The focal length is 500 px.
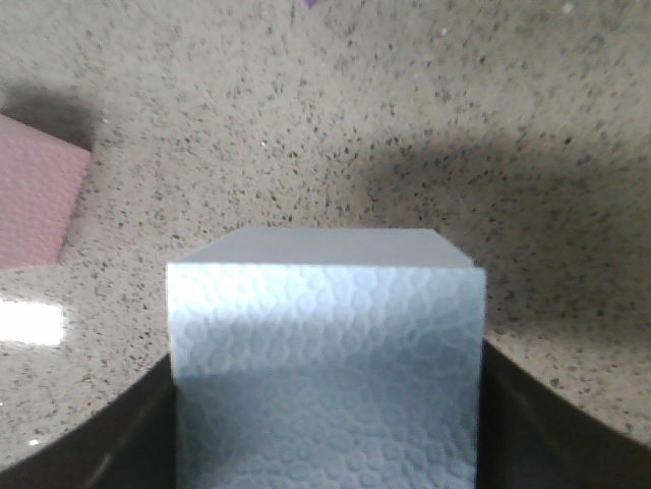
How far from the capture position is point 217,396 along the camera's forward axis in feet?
0.320

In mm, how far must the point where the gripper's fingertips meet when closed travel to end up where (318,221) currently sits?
109

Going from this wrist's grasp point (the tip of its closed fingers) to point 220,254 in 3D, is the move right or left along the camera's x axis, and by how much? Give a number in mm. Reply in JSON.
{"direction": "left", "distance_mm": 25}

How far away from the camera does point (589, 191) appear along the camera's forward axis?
7.60 inches

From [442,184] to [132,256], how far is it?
14.9 centimetres

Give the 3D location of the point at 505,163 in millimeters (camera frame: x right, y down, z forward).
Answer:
(73, -28, 200)

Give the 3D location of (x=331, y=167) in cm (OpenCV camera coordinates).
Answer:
(0.4, -2.8, 21.7)

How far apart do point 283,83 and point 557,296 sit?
0.475 ft

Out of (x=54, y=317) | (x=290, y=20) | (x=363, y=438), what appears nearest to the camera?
(x=363, y=438)

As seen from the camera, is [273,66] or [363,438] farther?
[273,66]

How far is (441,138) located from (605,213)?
6.8 centimetres

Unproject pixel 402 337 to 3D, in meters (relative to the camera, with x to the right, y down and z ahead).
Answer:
(0.015, 0.020, 0.095)

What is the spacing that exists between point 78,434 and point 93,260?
189 mm

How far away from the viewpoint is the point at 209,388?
9.7cm

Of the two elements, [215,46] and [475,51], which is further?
[215,46]

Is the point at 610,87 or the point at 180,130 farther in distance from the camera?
the point at 180,130

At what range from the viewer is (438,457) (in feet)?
0.318

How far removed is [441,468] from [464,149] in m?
0.138

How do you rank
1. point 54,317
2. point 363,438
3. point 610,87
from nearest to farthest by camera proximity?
point 363,438 → point 610,87 → point 54,317

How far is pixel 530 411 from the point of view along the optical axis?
0.255 ft

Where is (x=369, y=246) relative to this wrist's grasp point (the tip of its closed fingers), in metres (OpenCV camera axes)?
(0.008, -0.029, 0.003)

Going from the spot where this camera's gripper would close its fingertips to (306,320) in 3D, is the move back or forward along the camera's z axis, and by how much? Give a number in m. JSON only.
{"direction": "back", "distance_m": 0.021}

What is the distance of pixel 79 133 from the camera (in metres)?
0.249

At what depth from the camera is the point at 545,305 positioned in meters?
0.197

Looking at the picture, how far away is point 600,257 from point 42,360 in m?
0.262

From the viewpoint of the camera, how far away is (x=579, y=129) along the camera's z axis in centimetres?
19.4

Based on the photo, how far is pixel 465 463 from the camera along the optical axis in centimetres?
9.5
